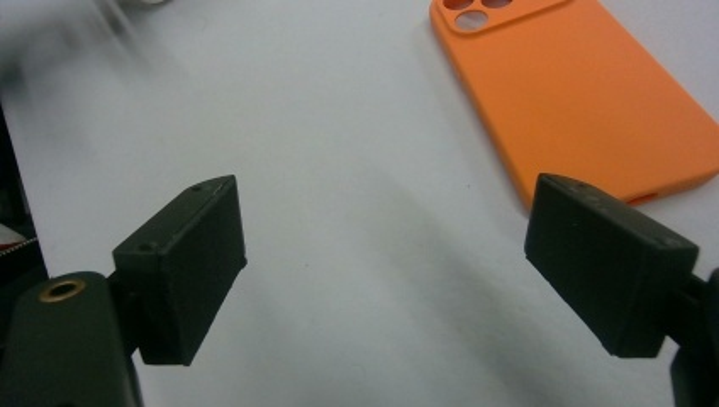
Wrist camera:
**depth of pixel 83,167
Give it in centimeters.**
23.8 centimeters

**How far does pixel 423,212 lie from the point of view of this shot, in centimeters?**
16.1 centimeters

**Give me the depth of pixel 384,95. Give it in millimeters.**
200 millimeters

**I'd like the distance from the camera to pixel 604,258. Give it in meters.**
0.075 meters

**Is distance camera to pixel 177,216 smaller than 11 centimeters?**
yes

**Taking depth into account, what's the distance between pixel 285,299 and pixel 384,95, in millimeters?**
117 millimeters

